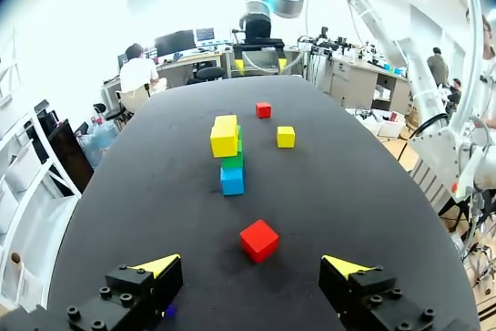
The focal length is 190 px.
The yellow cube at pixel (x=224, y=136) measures 3 centimeters across.
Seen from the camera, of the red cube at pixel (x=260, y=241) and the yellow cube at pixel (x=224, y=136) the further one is the yellow cube.
